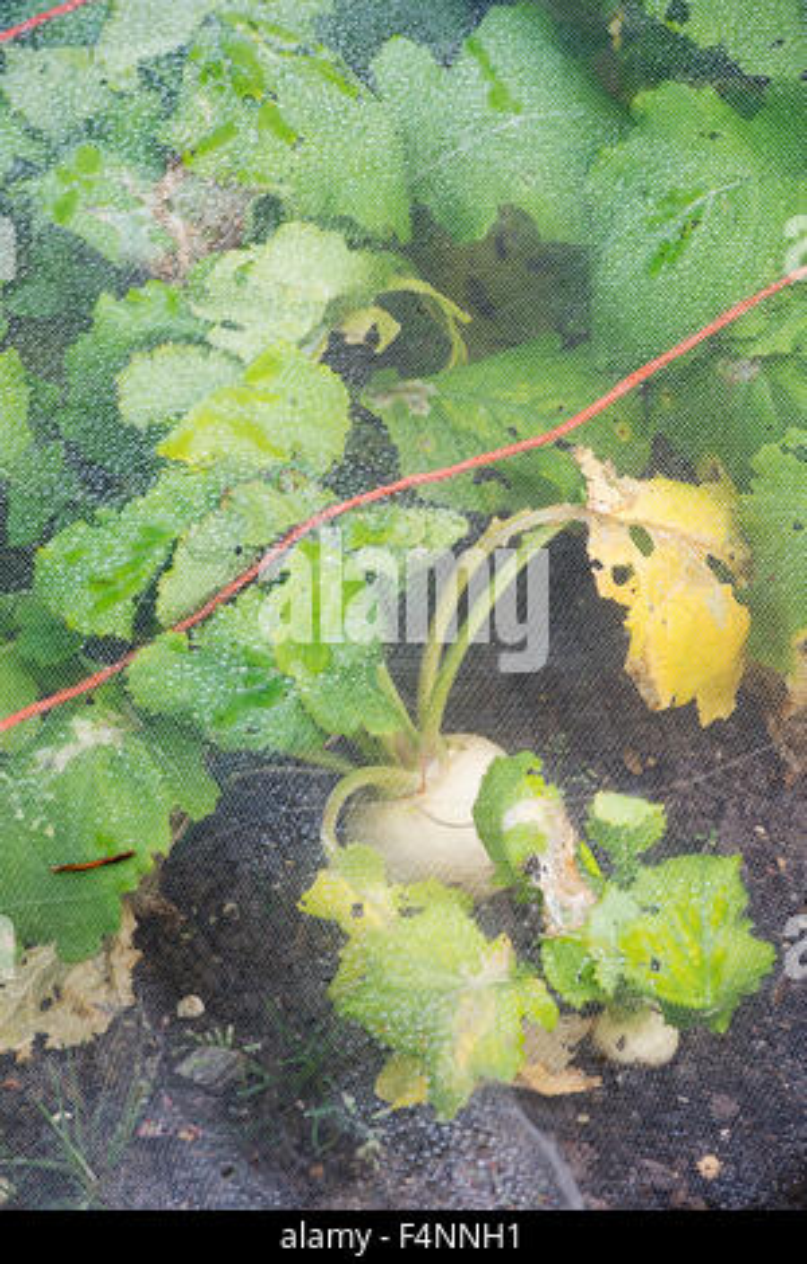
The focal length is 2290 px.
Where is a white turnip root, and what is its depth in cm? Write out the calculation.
Position in the image: (434, 821)
Opposite edges: (394, 880), (485, 738)
Span in the image = sqrt((485 - 394)^2 + (880 - 738)^2) = 169 px
True span: about 8.0 cm
Distance = focal length * true span / span in the image = 2290 * 8.0 / 169 = 108.4 cm
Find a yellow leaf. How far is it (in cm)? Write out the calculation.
Position in the image: (671, 584)
Opposite edges: (590, 453), (714, 719)
Span in the image = sqrt((714 - 590)^2 + (719 - 453)^2) = 293 px
True span: about 14.0 cm
Distance = focal length * true span / span in the image = 2290 * 14.0 / 293 = 109.4 cm
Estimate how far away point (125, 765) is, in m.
1.06
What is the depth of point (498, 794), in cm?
108.6
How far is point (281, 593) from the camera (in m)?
1.05
